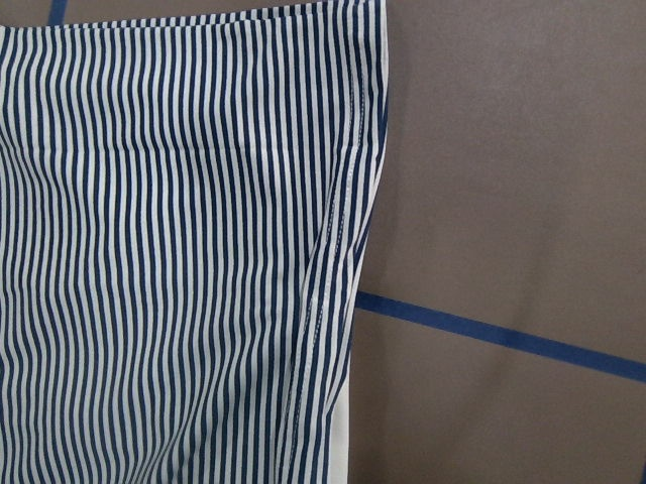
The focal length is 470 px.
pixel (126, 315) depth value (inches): 10.8
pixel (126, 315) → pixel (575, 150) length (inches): 10.6
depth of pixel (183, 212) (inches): 10.7
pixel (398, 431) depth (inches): 10.3
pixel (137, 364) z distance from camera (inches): 10.6
